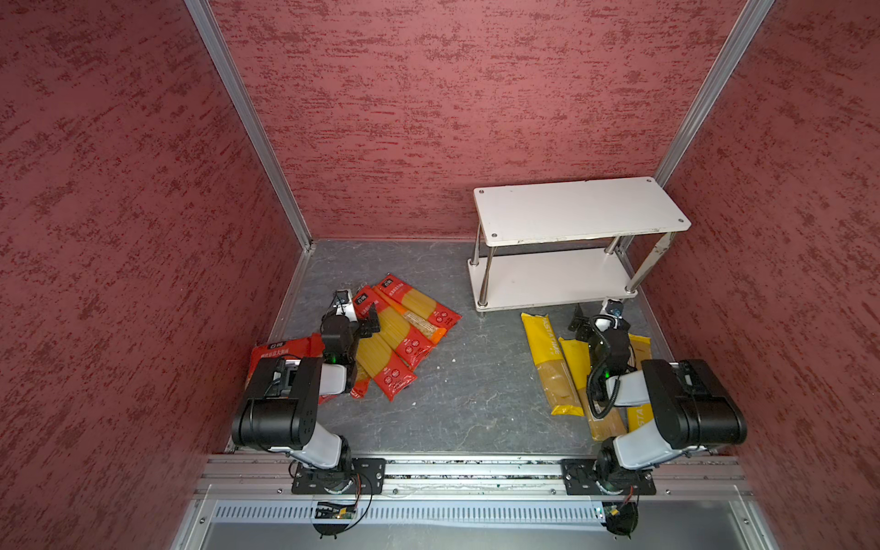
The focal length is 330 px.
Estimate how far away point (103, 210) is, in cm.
53.6
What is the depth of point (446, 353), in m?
0.955
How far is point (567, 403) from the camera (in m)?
0.840
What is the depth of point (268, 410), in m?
0.460
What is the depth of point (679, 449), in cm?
47.8
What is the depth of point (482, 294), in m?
0.936
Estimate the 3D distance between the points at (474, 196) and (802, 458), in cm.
85.5
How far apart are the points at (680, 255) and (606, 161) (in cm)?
35.1
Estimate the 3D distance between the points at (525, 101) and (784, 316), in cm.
74.3
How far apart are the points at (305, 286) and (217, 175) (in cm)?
43.5
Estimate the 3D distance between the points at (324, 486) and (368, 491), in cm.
9.9
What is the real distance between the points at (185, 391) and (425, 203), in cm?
80.3
